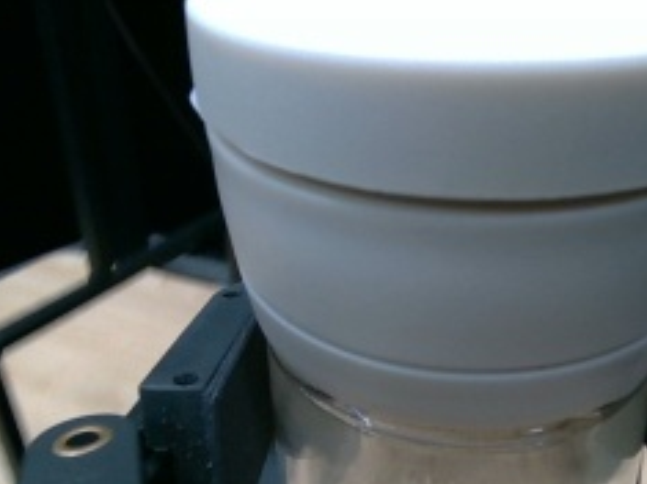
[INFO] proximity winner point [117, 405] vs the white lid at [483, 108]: The white lid at [483, 108]
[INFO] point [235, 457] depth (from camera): 7.9 cm
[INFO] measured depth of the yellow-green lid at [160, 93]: Not visible
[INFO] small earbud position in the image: Not visible
